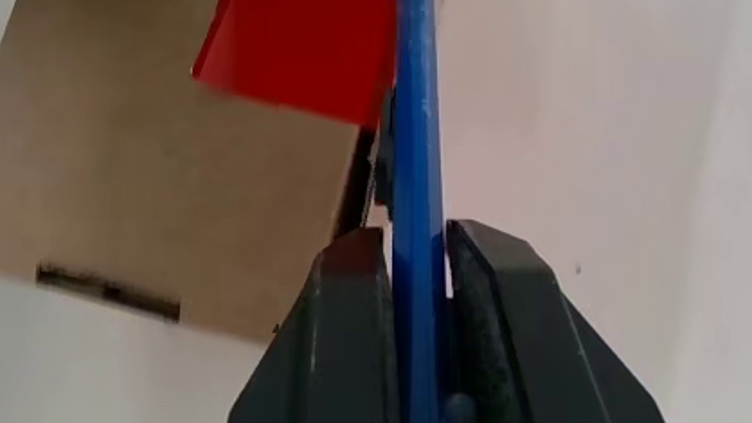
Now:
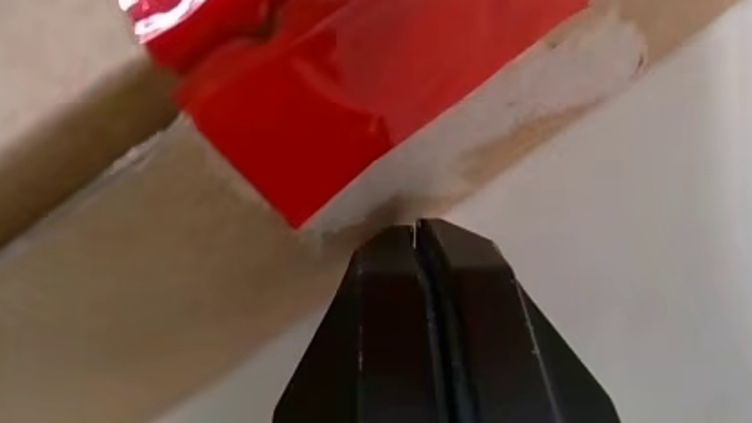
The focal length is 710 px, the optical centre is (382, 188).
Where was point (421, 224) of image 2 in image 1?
on the gripper
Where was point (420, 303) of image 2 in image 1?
on the gripper
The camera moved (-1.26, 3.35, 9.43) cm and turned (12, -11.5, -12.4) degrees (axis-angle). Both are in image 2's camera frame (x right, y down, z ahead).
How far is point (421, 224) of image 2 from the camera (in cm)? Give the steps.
Match in image 1: it moves with the camera, so can't triangulate
Estimated depth: about 8.3 cm
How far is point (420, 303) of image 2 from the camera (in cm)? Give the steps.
Match in image 1: it moves with the camera, so can't triangulate
Estimated depth: about 6.8 cm
